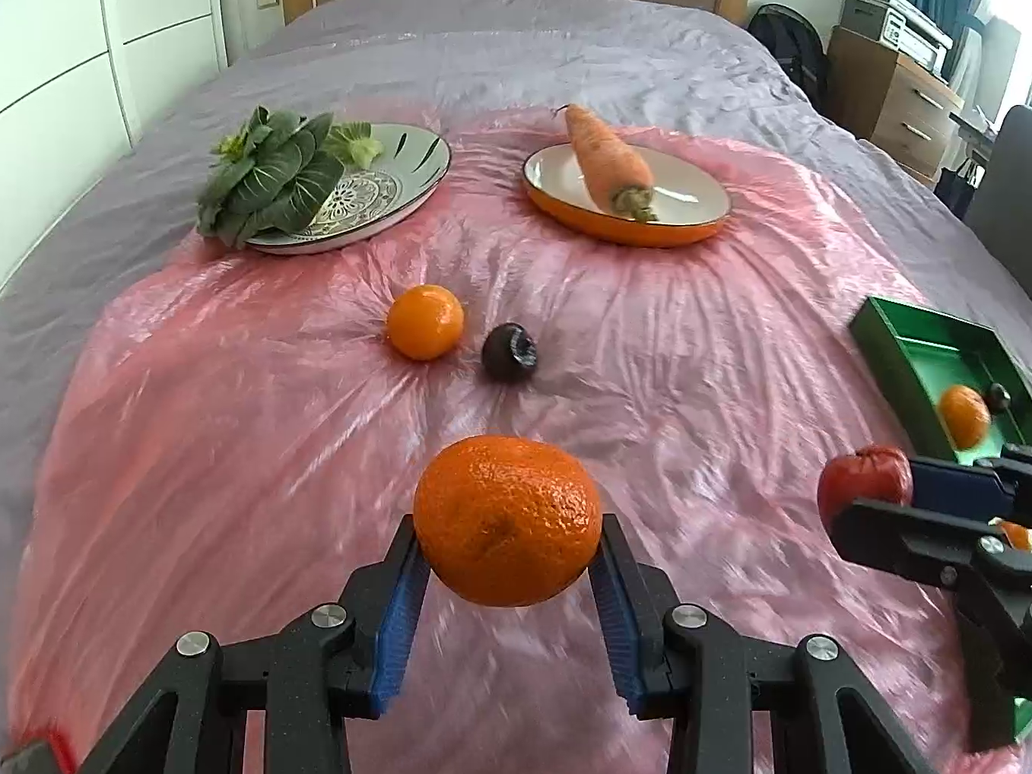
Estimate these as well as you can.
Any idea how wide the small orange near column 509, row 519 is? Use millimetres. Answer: About 42mm, judging by the image.
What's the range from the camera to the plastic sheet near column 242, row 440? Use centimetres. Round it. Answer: Looks like 18cm.
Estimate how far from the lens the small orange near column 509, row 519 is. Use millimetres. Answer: Roughly 94mm from the viewpoint.
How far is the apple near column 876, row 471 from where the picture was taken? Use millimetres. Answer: Roughly 101mm from the viewpoint.
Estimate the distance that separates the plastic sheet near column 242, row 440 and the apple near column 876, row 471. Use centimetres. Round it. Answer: It comes to 23cm.
